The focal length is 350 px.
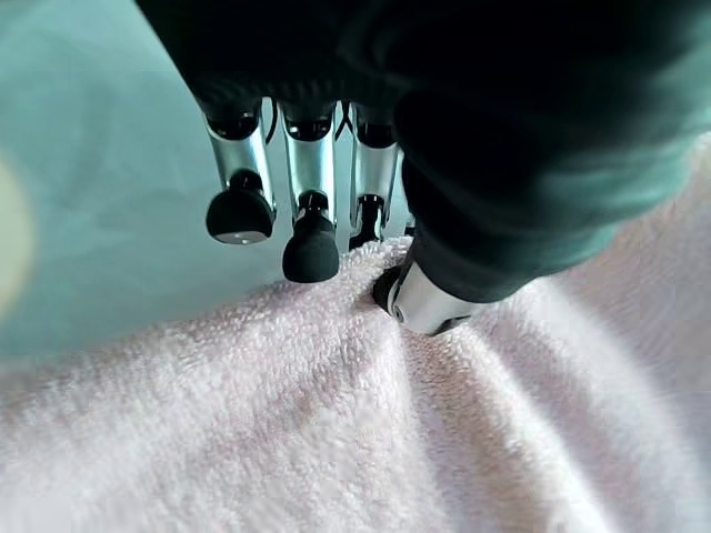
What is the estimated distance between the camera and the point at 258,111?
0.118m

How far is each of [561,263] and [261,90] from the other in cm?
7.0

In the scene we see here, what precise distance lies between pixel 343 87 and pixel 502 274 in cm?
5.0

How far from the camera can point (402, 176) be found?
0.079 metres

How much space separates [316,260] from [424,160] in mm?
61

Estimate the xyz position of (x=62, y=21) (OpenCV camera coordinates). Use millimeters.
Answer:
(-135, -119, 153)

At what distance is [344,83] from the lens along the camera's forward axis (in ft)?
0.205

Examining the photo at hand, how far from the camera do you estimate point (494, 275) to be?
7.9 centimetres

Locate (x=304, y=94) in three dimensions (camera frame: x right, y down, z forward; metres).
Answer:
(-0.011, -0.038, 0.068)

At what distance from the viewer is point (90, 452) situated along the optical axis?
0.383 ft

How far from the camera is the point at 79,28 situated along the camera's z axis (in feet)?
0.512

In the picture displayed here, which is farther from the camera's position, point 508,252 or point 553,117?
point 508,252

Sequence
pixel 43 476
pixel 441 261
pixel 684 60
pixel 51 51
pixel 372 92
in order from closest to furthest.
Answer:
pixel 684 60, pixel 372 92, pixel 441 261, pixel 43 476, pixel 51 51

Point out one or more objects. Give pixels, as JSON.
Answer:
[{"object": "towel", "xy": [332, 445]}]

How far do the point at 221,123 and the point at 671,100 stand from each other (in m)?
0.118

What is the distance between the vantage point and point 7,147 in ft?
0.540

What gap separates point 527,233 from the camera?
0.062 metres

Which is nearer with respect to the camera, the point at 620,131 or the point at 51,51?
the point at 620,131
